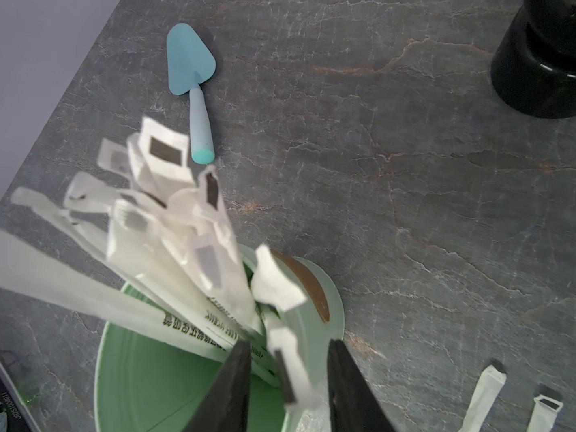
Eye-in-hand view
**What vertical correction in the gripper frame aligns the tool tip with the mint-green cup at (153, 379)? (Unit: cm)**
6.7 centimeters down

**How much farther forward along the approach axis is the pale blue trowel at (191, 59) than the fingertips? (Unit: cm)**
34.3 centimeters

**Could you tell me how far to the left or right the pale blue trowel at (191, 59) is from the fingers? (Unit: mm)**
131 millimeters left

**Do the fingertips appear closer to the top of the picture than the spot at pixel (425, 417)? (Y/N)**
Y

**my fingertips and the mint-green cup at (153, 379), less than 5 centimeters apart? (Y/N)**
N

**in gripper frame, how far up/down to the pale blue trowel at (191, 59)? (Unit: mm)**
86 millimeters up

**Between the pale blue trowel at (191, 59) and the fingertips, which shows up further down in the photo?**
the fingertips

